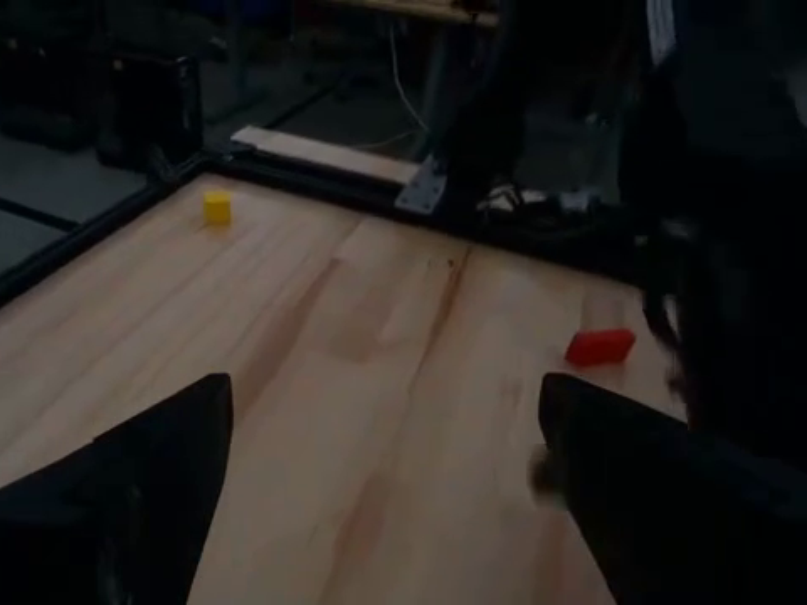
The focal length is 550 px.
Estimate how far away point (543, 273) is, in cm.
64.8
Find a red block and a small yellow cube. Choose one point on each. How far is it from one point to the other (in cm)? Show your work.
Red block: at (601, 347), depth ≈ 51.4 cm
Small yellow cube: at (216, 199), depth ≈ 66.7 cm
Offset in the image plane ≈ 43.5 cm
Depth offset = 66.7 - 51.4 = 15.3 cm
Straight-line distance = sqrt(offset in the image plane^2 + depth offset^2) = sqrt(43.5^2 + 15.3^2) = 46.1 cm
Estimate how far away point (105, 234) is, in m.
0.632
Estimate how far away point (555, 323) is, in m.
0.573
